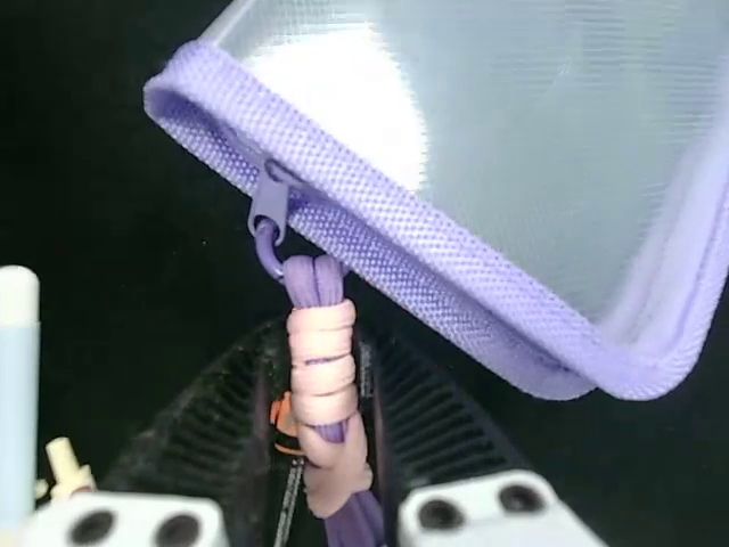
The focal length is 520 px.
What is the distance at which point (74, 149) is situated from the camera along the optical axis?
14.8 centimetres

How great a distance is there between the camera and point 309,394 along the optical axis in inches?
4.55

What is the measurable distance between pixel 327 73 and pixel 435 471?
0.380ft

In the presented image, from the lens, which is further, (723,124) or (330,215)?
(723,124)

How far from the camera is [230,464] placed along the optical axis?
0.087 m

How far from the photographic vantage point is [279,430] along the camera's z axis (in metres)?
0.157

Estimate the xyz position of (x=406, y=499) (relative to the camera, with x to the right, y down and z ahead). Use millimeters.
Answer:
(7, 36, 80)

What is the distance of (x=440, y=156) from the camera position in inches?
6.36

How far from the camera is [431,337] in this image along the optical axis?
0.556 ft

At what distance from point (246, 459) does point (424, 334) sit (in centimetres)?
9.1

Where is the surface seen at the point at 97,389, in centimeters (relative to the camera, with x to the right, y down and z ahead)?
(-7.6, 3.6, 15.2)

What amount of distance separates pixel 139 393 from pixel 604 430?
0.156 meters

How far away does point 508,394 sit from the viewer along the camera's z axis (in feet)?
0.579

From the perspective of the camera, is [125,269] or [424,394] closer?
[424,394]

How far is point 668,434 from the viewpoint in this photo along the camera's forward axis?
0.188 m

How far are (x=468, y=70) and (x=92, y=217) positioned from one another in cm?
12.1

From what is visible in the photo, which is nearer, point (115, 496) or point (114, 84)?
point (115, 496)
